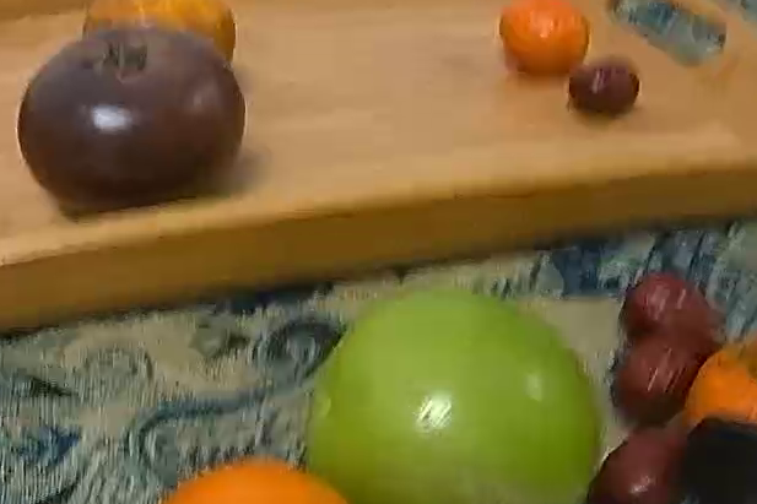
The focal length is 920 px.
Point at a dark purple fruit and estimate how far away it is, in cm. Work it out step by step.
Location: (135, 112)
Endpoints: (18, 129), (243, 101)
Apparent size = √((243 − 18)² + (129 − 101)²) = 227 px
Real size ≈ 6.3 cm
Depth = focal length × real size ÷ apparent size = 920 × 6.3 ÷ 227 = 25.5 cm
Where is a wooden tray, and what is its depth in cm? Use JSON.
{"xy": [394, 139], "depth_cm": 30.0}
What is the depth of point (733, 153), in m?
0.254
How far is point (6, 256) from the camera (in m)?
0.217
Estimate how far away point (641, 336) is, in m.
0.220
